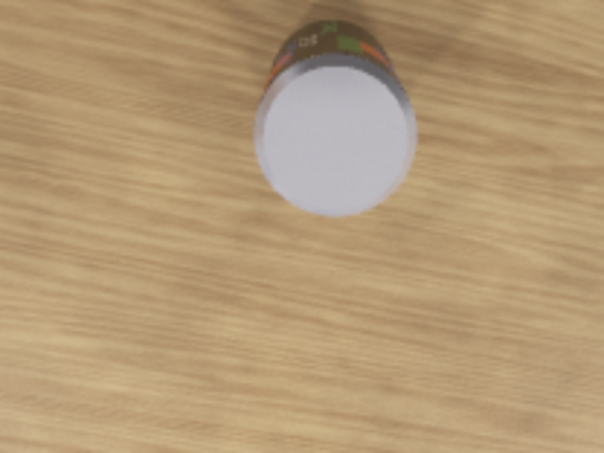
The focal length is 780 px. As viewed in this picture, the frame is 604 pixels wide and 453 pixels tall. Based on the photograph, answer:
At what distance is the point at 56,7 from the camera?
423 mm

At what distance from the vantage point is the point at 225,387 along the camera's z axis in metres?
0.501

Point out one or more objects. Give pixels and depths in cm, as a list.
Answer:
- can (335, 120): 31.5 cm

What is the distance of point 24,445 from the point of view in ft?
1.705

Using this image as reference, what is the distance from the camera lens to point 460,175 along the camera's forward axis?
0.448 meters
